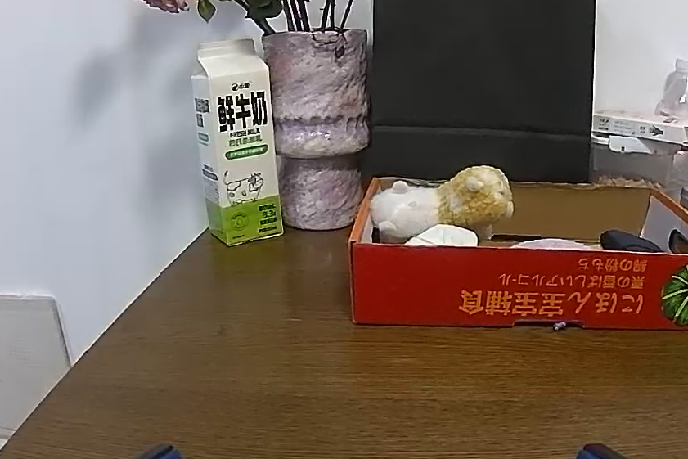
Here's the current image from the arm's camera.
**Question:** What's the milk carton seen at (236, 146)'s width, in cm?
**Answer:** Somewhere near 8.6 centimetres.

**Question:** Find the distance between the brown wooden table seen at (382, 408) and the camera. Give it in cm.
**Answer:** I'd estimate 40.2 centimetres.

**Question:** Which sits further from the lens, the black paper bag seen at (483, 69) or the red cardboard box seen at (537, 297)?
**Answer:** The black paper bag, I'd say.

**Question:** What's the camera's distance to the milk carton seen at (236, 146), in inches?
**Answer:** Somewhere near 26.0 inches.

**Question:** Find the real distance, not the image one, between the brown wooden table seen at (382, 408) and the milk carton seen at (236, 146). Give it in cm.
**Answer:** ~39.1 centimetres

